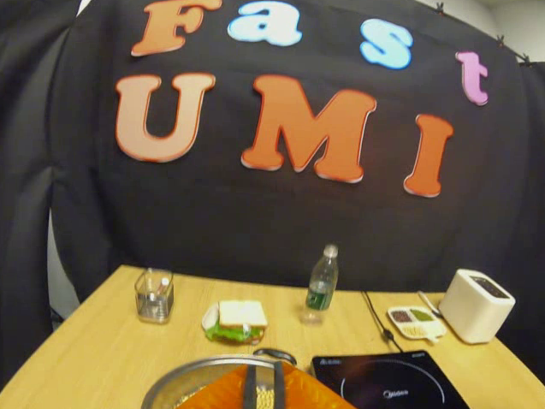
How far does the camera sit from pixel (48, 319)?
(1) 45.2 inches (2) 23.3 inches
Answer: (2) 23.3 inches
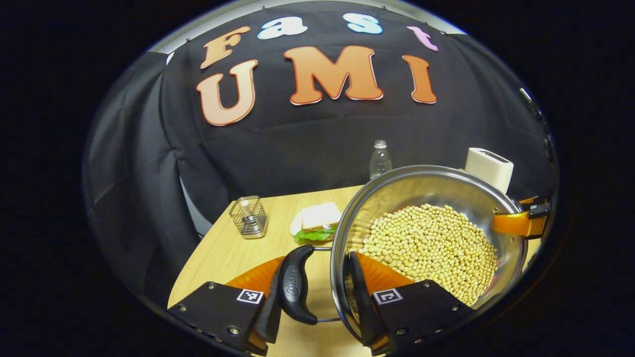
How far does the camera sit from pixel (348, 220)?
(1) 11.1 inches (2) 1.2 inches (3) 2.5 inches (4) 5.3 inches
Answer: (4) 5.3 inches
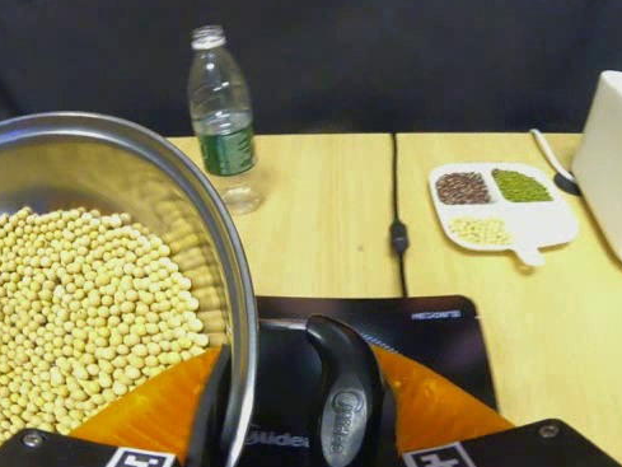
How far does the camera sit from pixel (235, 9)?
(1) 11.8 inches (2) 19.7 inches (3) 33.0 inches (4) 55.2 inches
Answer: (2) 19.7 inches
